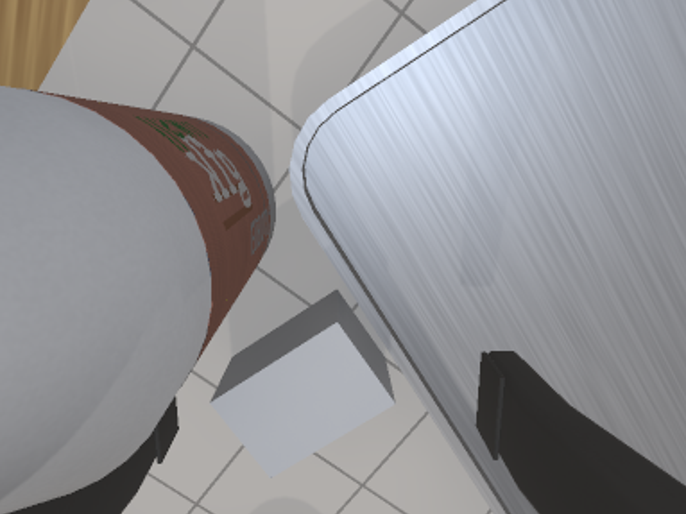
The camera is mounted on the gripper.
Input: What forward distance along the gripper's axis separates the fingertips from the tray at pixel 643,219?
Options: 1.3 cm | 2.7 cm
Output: 2.7 cm
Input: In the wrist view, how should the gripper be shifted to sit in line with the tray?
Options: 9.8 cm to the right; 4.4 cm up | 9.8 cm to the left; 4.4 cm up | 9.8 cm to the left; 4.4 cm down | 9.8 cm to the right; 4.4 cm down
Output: 9.8 cm to the right; 4.4 cm up
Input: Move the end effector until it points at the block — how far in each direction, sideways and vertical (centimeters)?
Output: 0.7 cm to the left; 0.1 cm up.
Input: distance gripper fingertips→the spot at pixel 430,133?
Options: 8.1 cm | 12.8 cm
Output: 8.1 cm
